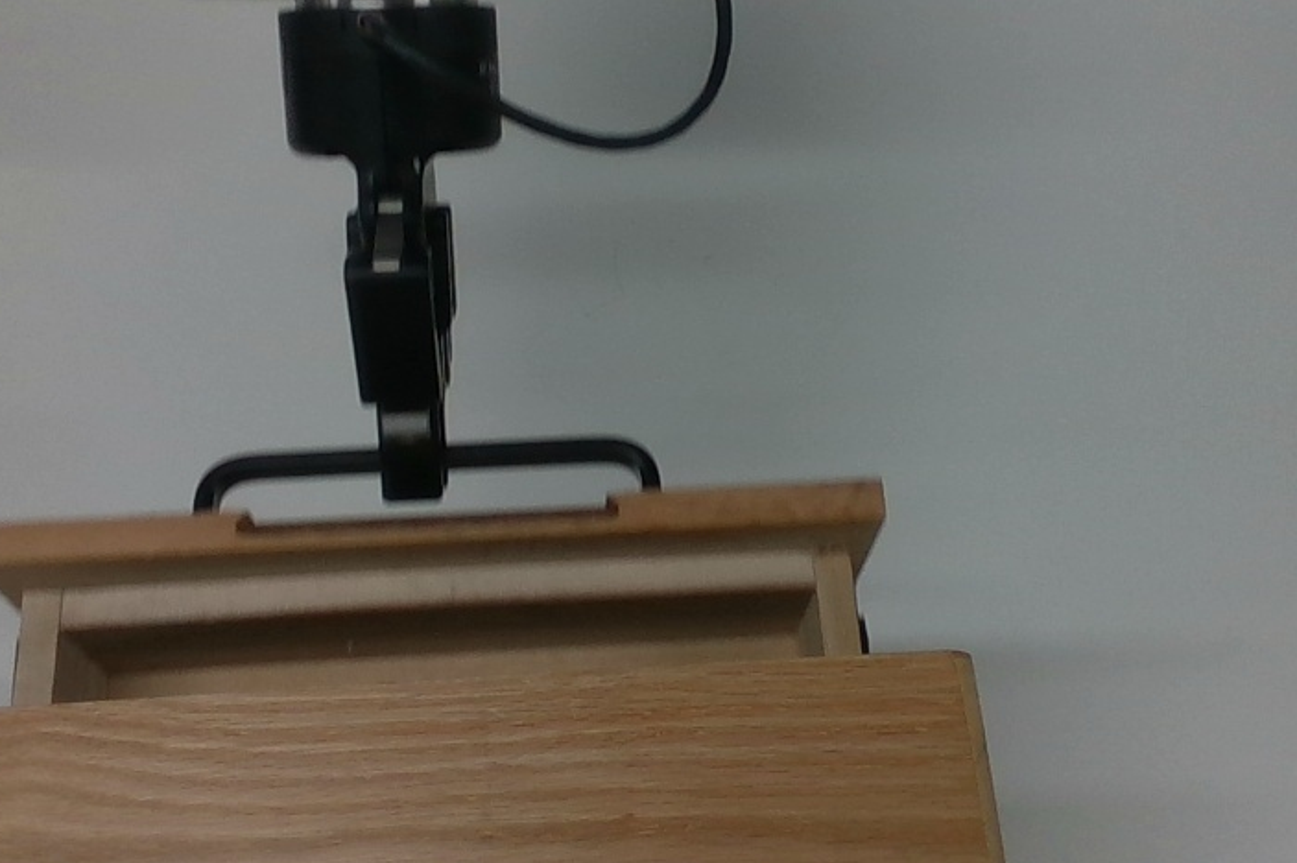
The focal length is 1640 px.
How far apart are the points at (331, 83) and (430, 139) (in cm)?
3.7
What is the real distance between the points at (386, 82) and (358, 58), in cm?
1.2
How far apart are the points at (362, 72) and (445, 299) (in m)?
0.082
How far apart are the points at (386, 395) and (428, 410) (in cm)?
2.2
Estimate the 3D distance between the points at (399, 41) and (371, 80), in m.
0.016
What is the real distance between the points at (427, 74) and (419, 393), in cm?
10.9
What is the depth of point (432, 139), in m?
0.549
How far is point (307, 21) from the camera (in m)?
0.547
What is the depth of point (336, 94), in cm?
54.5
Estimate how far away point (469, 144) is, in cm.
56.1
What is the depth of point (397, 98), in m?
0.543
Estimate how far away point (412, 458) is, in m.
0.577
